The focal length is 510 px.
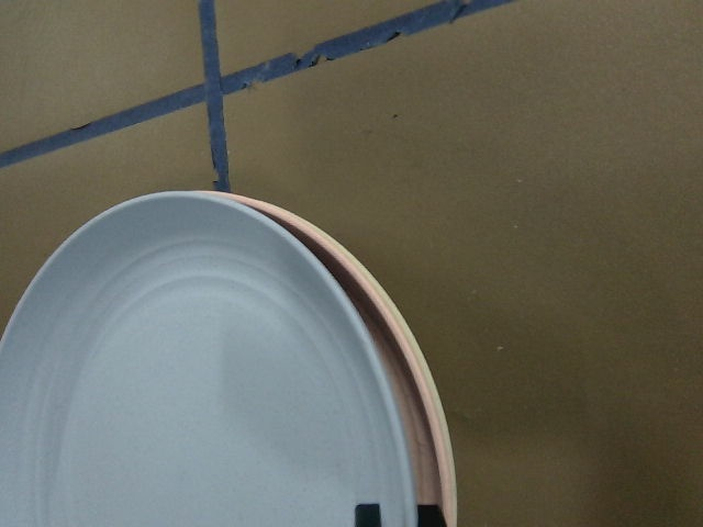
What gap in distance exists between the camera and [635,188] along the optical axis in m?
0.18

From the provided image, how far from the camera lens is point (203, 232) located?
20.4 cm

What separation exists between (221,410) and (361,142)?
0.13 meters

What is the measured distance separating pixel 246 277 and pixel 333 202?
0.175ft

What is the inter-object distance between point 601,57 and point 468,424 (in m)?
0.15

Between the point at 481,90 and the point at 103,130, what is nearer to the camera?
the point at 481,90

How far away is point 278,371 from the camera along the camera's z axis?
0.20m

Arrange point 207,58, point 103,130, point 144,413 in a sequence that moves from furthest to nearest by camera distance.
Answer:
point 103,130, point 207,58, point 144,413

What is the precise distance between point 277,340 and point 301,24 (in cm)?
14.9

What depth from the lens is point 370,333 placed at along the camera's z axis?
17.6 centimetres

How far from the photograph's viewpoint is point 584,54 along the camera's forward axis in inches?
7.46

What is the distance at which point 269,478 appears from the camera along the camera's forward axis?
0.20 m

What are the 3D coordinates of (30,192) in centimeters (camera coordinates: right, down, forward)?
(-19.7, -4.2, 31.0)

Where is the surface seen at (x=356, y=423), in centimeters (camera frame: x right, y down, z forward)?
(0.1, 5.7, 18.0)

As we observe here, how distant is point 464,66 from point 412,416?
13.9cm

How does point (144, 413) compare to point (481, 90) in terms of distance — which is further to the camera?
point (144, 413)

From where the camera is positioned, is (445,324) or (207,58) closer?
(445,324)

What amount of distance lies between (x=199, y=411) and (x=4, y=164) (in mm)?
228

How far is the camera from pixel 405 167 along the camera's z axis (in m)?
0.21

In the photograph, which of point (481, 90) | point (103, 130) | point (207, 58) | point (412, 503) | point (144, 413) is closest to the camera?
point (412, 503)

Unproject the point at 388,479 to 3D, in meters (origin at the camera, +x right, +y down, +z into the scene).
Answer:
(0.012, 0.073, 0.170)

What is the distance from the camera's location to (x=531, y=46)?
0.20 meters

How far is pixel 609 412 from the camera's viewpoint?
18.0 centimetres
